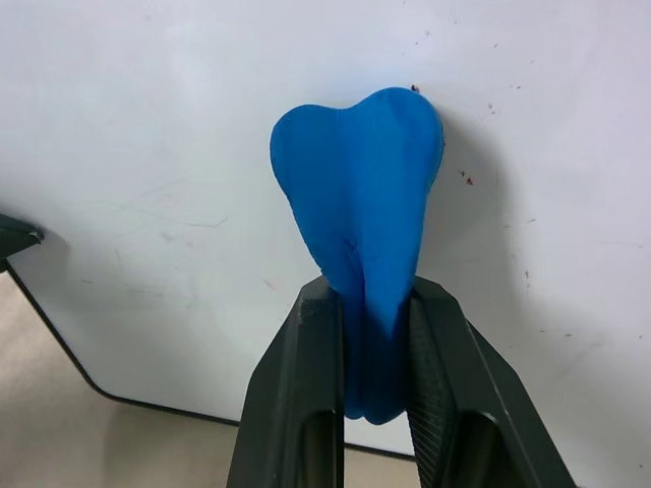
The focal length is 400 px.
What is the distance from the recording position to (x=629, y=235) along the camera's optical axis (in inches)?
3.61

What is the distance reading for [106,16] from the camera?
92 mm

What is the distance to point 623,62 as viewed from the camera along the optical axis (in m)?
0.08

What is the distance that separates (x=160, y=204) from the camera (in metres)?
0.12

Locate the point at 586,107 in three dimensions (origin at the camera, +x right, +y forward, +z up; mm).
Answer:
(55, 82, 28)

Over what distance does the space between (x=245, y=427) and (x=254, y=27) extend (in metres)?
0.08

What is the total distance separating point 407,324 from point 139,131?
0.08 metres

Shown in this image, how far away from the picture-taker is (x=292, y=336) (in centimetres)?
7.1

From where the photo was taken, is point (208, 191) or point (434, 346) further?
point (208, 191)

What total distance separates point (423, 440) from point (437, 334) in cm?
1.9

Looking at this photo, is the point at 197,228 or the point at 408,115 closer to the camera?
the point at 408,115

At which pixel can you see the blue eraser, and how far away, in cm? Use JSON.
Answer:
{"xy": [360, 223], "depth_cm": 8.2}

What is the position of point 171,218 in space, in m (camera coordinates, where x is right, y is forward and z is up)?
(-0.044, 0.119, 0.008)

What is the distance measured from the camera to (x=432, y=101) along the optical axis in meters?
0.09

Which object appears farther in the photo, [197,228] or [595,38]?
[197,228]

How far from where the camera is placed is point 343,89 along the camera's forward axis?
94mm

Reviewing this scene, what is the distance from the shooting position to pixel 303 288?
8.3 cm

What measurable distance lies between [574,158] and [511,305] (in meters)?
0.04
